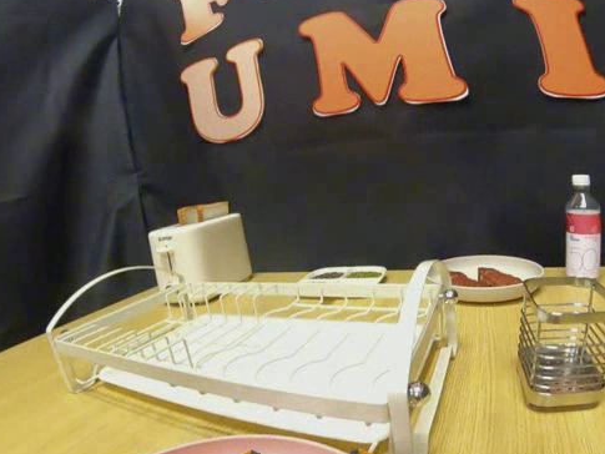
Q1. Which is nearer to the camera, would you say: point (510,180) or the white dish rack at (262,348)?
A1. The white dish rack at (262,348)

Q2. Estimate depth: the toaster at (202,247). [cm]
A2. 69.3 centimeters

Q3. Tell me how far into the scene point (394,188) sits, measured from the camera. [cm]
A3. 82.6 centimeters

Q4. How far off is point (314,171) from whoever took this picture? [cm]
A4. 90.6 centimeters

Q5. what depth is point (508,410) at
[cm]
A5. 26.7 centimeters

